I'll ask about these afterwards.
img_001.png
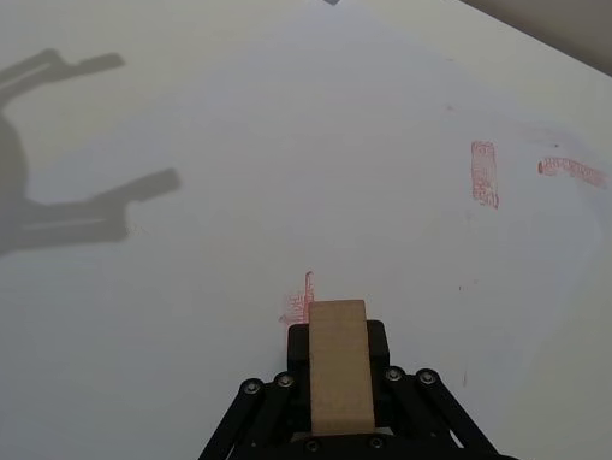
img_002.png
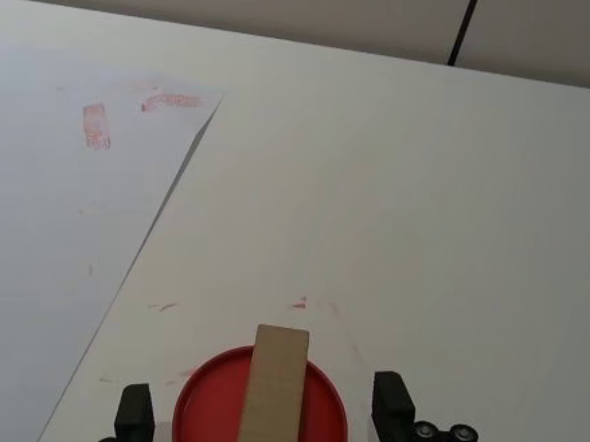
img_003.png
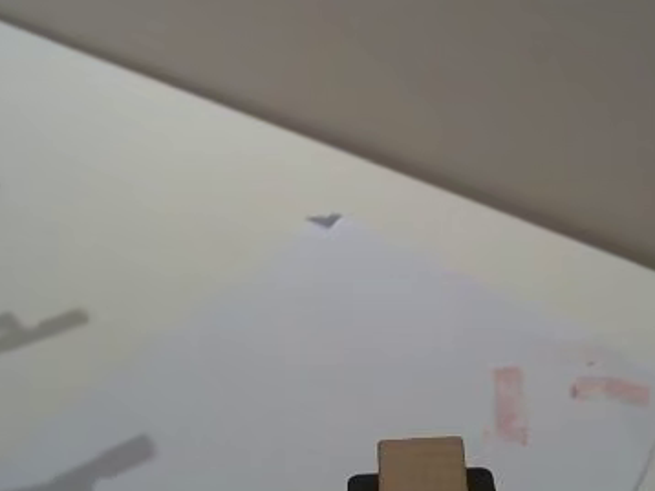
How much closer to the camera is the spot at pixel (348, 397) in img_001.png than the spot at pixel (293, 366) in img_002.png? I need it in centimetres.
3.0 centimetres.
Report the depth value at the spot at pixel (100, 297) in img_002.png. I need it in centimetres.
22.7 centimetres.
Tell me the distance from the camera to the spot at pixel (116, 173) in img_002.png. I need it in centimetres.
27.9 centimetres.
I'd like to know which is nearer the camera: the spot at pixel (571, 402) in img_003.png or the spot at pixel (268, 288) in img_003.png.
The spot at pixel (571, 402) in img_003.png.
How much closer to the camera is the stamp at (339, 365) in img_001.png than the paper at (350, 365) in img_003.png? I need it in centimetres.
17.4 centimetres.
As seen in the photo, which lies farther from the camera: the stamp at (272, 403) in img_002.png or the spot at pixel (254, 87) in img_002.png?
The spot at pixel (254, 87) in img_002.png.
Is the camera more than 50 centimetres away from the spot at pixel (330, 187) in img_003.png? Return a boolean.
False
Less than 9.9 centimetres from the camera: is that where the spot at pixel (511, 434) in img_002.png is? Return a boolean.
False
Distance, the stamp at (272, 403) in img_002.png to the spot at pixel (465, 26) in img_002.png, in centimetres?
29.6 centimetres.
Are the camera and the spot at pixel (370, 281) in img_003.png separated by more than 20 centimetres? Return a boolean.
True
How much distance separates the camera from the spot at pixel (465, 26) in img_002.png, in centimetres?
36.2 centimetres.
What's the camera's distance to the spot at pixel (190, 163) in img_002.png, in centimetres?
29.1 centimetres.
